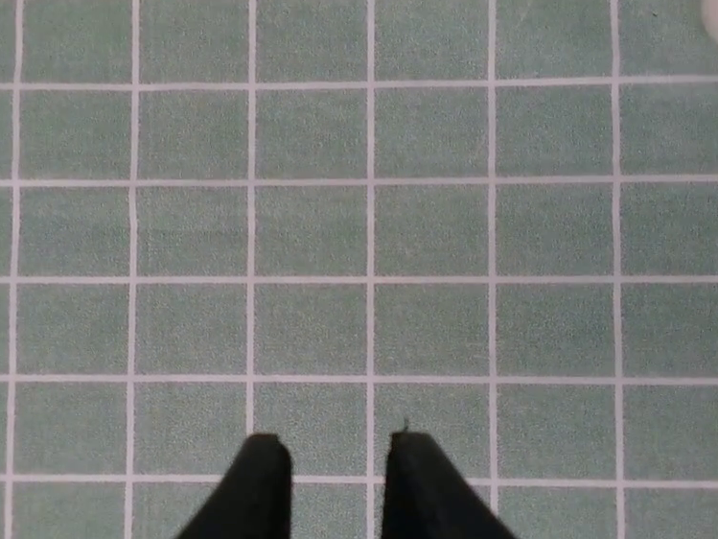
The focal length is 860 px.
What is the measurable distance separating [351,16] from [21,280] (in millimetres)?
169

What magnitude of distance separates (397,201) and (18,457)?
181mm

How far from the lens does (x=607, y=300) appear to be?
0.342m

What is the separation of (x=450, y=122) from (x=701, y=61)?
10.1 cm

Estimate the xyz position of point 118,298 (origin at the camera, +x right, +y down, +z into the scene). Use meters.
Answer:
(-0.096, 0.012, 0.341)

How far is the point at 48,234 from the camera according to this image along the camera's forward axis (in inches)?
13.49

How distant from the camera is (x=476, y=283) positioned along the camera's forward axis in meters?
0.342

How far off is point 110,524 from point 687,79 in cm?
28.6

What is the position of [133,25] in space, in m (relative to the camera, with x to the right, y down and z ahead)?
(-0.091, -0.099, 0.349)

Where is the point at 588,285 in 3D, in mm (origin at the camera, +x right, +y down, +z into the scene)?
(89, 6, 343)

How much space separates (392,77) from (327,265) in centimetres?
8.0

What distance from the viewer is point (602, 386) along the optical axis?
34.0 centimetres

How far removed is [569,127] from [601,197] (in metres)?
0.030

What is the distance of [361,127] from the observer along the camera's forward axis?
34.6 cm

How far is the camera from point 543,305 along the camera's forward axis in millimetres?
342

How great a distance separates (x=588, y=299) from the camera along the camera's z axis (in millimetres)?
342

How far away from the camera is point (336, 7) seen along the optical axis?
35.0 centimetres

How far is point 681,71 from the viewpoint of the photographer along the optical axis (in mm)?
349
